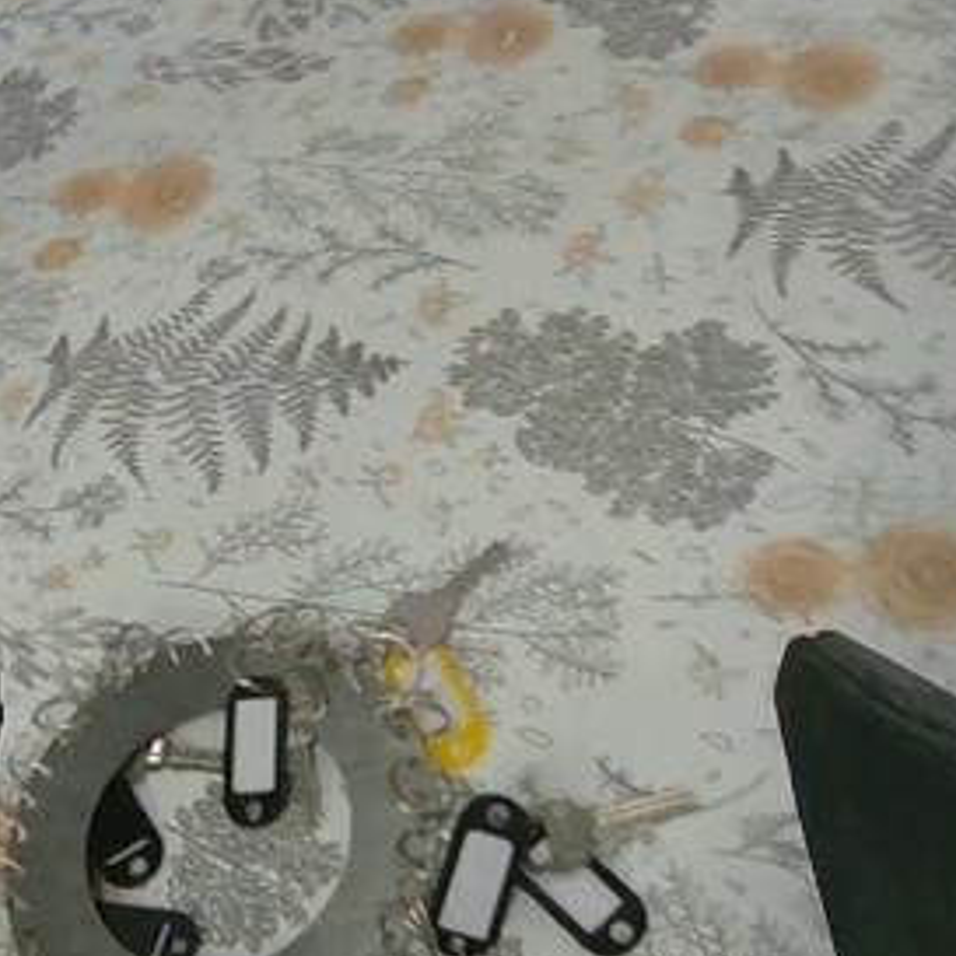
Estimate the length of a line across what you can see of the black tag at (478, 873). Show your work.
True size: about 4.8 cm
Edges: (452, 955), (503, 795)
Apparent size = sqrt((503 - 452)^2 + (955 - 795)^2) = 168 px
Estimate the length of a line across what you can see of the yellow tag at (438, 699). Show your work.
True size: about 4.1 cm
Edges: (417, 656), (472, 766)
Apparent size = sqrt((472 - 417)^2 + (766 - 656)^2) = 123 px
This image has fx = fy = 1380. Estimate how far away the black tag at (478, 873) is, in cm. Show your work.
Depth = focal length * true size / apparent size = 1380 * 4.8 / 168 = 39.4 cm
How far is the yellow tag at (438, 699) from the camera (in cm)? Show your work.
Depth = focal length * true size / apparent size = 1380 * 4.1 / 123 = 46.0 cm
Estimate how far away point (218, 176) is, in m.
0.613
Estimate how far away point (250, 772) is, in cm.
44.0
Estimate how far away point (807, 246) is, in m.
0.515
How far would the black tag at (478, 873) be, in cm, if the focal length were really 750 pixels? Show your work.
Depth = focal length * true size / apparent size = 750 * 4.8 / 168 = 21.4 cm
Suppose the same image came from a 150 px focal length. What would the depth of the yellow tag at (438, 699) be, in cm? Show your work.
Depth = focal length * true size / apparent size = 150 * 4.1 / 123 = 5.0 cm
